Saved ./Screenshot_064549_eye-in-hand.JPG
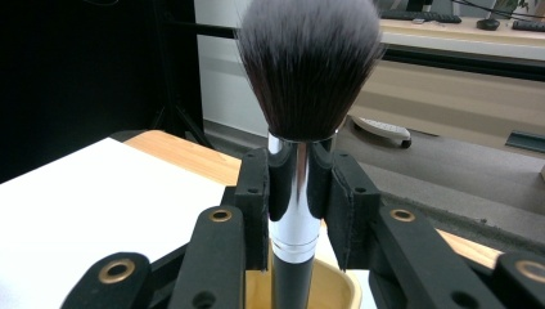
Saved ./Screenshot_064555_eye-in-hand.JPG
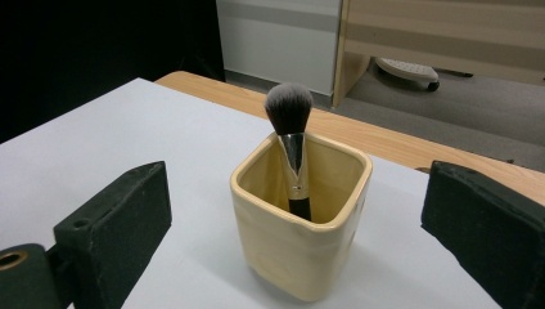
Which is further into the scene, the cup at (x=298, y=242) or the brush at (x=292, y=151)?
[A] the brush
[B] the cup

[A] the brush

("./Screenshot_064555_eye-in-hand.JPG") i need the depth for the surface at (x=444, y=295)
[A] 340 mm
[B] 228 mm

[B] 228 mm

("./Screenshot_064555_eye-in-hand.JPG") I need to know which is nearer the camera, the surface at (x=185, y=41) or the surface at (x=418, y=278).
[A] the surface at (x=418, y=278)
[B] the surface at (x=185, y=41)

[A] the surface at (x=418, y=278)

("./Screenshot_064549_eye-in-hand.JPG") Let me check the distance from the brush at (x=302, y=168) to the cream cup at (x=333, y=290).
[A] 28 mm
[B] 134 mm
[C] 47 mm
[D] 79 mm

[B] 134 mm

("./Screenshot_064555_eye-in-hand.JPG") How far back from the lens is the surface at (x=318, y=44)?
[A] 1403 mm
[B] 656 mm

[A] 1403 mm

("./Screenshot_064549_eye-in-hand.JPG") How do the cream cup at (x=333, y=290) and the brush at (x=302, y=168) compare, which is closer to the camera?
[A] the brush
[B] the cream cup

[A] the brush

